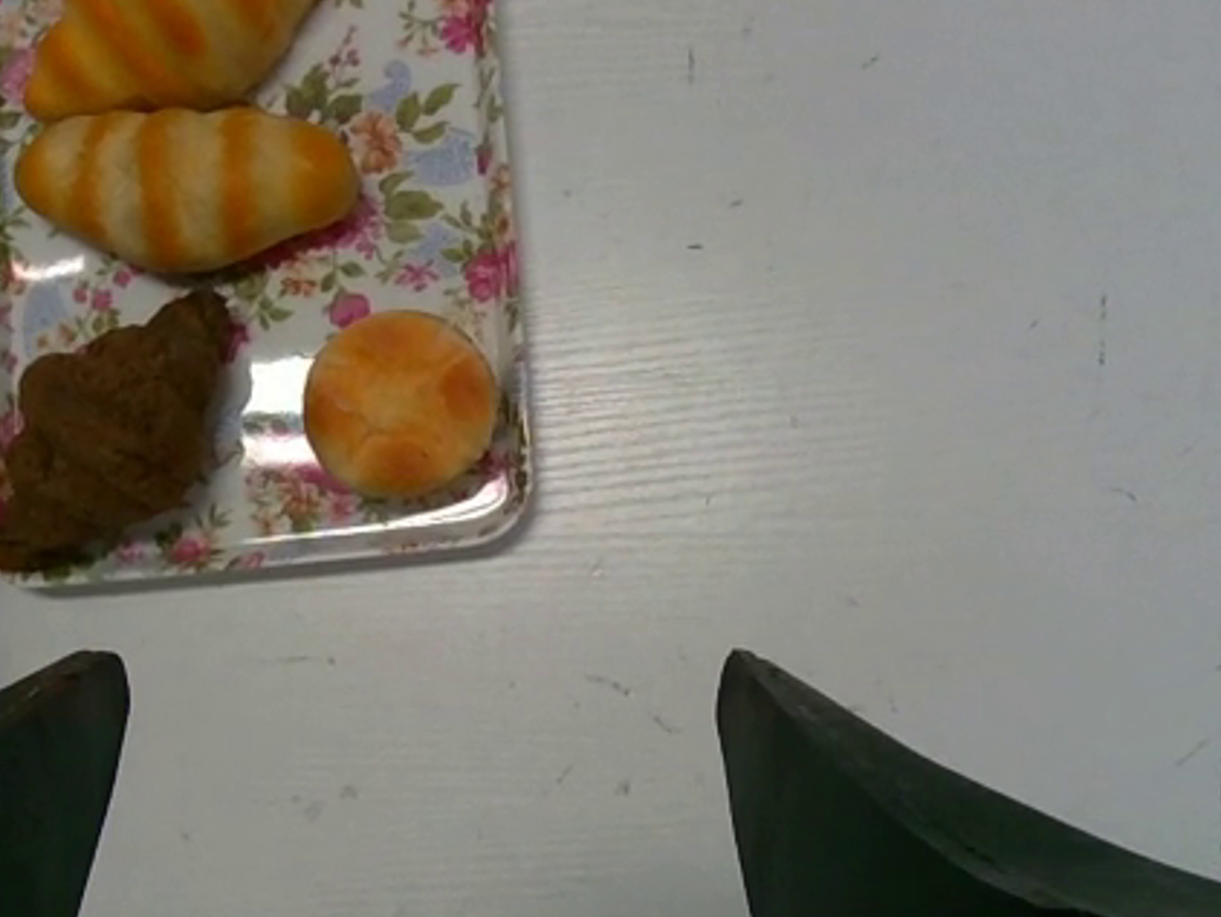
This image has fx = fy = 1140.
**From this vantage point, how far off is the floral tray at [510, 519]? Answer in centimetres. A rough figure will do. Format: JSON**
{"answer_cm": 41}

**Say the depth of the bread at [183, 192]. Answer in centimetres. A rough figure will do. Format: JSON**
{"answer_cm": 40}

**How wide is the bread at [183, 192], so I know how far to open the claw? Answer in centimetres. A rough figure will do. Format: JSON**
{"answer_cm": 6}

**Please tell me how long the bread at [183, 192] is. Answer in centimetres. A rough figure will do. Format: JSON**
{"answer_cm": 13}

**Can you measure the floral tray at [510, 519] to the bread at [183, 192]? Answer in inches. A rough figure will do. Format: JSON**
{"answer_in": 6}

